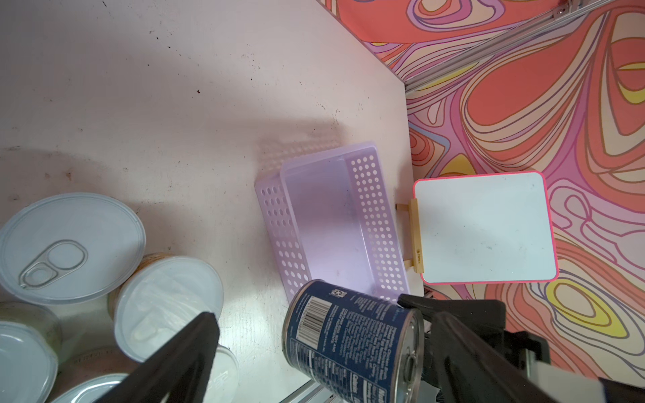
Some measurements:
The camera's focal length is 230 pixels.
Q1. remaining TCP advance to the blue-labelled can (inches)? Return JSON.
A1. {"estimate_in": 1.9}

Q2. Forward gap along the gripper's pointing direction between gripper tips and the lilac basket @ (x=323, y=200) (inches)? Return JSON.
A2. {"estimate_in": 13.0}

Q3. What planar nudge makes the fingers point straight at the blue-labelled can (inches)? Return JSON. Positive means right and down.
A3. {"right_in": 0.9, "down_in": 3.4}

